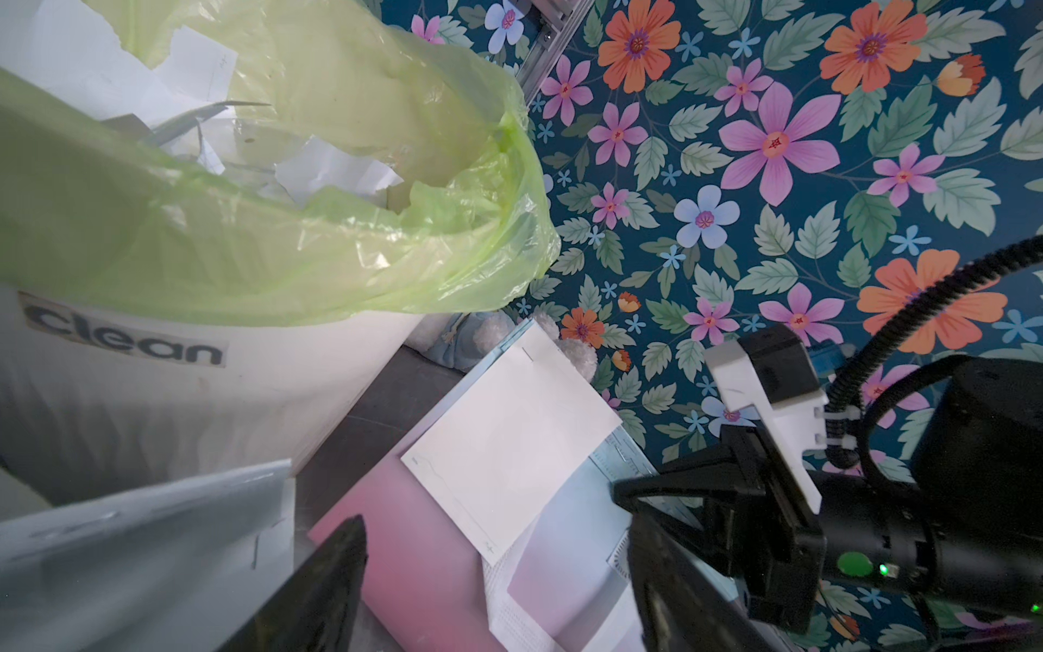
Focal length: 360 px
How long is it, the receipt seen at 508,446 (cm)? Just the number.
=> 11.7
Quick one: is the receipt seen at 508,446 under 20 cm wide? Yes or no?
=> yes
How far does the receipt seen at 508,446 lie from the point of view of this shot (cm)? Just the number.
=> 22.9
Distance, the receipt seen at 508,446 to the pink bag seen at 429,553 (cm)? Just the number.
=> 7.4
